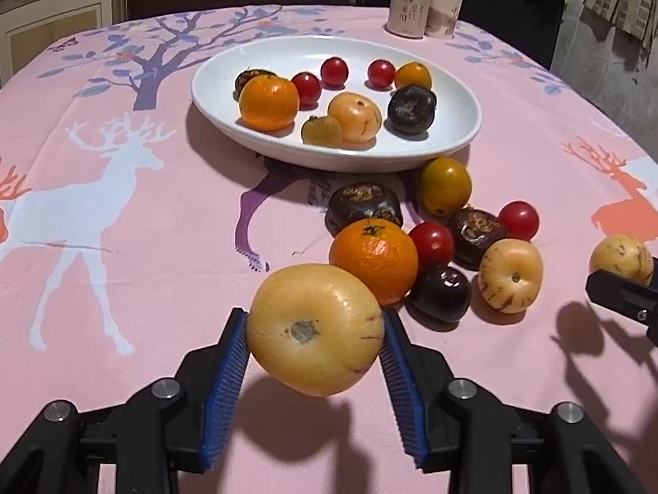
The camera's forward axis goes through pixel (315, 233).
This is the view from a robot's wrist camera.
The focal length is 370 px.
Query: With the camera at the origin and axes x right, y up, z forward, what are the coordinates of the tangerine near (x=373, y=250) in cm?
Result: (2.9, -1.1, 17.5)
